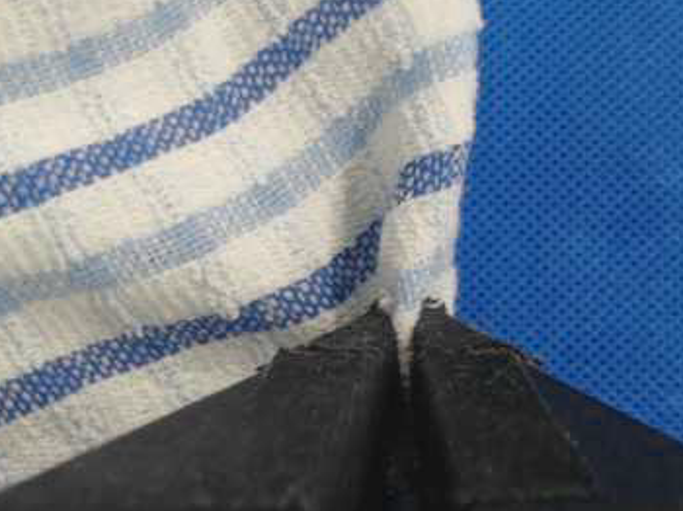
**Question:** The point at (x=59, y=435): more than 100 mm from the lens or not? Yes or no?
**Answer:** yes

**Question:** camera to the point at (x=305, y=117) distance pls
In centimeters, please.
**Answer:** 16.5 cm from the camera.

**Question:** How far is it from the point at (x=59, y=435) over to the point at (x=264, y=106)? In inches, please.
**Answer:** roughly 2.0 in

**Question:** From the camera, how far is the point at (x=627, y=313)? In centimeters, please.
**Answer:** 17.9 cm.

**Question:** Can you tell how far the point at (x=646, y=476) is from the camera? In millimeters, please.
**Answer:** Around 97 mm.

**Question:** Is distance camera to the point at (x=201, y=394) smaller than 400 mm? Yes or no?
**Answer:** yes

